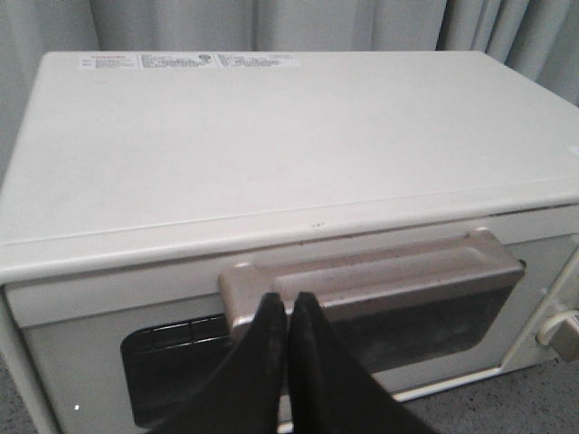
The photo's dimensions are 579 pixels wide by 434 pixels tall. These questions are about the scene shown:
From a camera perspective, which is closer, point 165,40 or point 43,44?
point 43,44

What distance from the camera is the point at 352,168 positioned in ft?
0.740

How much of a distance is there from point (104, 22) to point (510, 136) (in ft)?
1.139

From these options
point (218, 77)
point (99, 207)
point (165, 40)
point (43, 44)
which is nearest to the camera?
point (99, 207)

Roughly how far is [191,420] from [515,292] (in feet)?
0.894

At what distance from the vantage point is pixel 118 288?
173mm

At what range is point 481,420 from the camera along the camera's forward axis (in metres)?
0.332

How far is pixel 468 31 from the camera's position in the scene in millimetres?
544

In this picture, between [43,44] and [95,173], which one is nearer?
[95,173]

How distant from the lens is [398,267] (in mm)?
197

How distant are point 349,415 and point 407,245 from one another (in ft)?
0.503

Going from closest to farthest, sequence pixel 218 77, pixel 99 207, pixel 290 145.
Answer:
pixel 99 207
pixel 290 145
pixel 218 77

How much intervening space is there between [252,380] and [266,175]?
14.5 cm

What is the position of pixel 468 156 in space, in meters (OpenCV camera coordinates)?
(0.098, -0.023, 0.248)

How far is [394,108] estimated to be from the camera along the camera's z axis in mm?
292

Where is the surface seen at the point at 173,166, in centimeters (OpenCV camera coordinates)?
(-5.5, -1.5, 21.0)

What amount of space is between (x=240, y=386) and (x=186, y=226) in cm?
11.2

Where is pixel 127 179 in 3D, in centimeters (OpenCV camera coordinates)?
(-7.2, -0.9, 19.8)

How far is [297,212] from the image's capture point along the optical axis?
192 millimetres

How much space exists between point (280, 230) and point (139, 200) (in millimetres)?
60

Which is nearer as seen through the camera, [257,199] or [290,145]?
[257,199]

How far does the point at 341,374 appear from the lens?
76 millimetres

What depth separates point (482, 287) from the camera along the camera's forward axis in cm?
20.6
